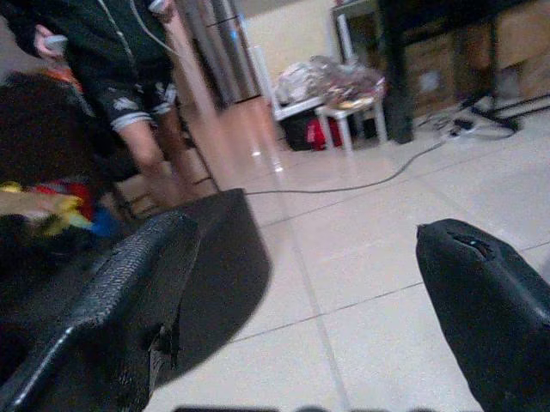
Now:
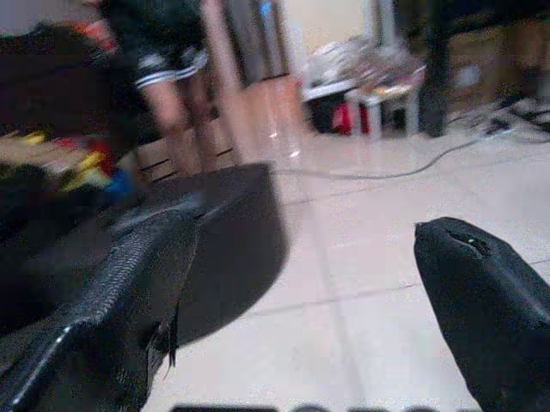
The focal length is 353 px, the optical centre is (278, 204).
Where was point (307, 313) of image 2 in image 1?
[293, 331]
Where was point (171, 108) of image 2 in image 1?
[146, 143]
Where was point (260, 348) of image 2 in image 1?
[251, 371]
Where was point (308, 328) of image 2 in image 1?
[296, 345]
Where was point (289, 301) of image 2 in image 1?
[275, 321]
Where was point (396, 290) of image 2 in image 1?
[377, 297]
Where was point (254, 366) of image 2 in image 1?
[246, 390]
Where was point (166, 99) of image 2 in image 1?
[141, 135]
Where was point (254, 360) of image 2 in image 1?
[246, 384]
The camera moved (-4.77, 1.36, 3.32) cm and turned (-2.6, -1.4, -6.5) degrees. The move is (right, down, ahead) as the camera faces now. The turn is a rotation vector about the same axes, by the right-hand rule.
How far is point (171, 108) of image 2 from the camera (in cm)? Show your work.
Same point in image 1: (146, 143)
Lens distortion: small
Corrected for the turn = (146, 143) rotated by (2.6, 1.4, 6.5) degrees = (163, 113)
Disparity in x = 163 − 171 = -8 px, too small to triangulate
Estimated depth ≈ 113.6 cm
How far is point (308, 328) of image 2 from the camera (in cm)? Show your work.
Same point in image 1: (296, 345)
Lens distortion: small
Corrected for the turn = (296, 345) rotated by (2.6, 1.4, 6.5) degrees = (289, 328)
Disparity in x = 289 − 308 = -19 px
Pixels from centre = 289 − 278 = 11 px
Depth = (focal length × move right − pixels from centre × move ahead) ÷ disparity = (353 × (-4.77) − 11 × 3.32) ÷ (-19) = (-1683.81 − 36.52) ÷ (-19) = -1720.33 ÷ (-19) = 90.5 cm
